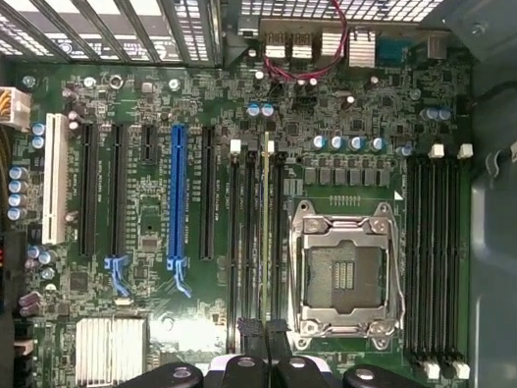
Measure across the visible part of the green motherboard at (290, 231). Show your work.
Physical size: about 30.5 cm
Opposite edges: (29, 240), (466, 225)
Apparent size = sqrt((466 - 29)^2 + (240 - 225)^2) = 437 px
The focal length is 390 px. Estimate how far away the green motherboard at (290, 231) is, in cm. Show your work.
Distance from the camera = focal length * physical size / apparent size = 390 * 30.5 / 437 = 27.2 cm
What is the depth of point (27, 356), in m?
0.262
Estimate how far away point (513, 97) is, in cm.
23.4
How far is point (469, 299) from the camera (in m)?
0.274
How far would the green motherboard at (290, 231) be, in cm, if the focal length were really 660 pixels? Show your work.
Distance from the camera = focal length * physical size / apparent size = 660 * 30.5 / 437 = 46.1 cm
